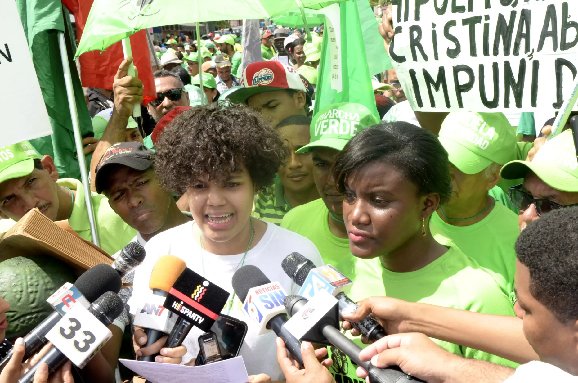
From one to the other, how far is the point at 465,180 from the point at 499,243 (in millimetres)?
435

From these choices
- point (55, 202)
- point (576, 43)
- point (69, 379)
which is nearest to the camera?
point (69, 379)

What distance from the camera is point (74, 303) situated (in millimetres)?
1915

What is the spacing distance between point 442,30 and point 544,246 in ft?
6.67

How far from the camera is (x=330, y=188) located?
3308 millimetres

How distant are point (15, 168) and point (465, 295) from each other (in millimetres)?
2864

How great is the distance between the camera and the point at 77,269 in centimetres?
276

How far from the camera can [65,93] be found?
503cm

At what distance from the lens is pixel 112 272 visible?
2.29m

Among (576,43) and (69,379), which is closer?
(69,379)

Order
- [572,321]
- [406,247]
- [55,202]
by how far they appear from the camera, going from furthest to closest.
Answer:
[55,202]
[406,247]
[572,321]

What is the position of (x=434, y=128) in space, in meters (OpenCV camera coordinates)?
(1.07, -0.46, 4.38)

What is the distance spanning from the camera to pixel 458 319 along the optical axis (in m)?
2.14

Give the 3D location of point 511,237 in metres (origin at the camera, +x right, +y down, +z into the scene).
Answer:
(1.24, 0.26, 3.31)

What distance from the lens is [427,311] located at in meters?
2.17

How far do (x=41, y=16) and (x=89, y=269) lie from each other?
2808mm

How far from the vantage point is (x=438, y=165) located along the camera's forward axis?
260 cm

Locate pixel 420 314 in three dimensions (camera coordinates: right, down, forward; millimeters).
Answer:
(481, 450, 2166)

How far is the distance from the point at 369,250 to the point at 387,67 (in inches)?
135

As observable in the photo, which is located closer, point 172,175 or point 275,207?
point 172,175

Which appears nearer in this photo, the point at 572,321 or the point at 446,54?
the point at 572,321

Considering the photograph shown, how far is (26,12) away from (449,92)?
3313 millimetres

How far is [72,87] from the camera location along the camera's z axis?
423cm
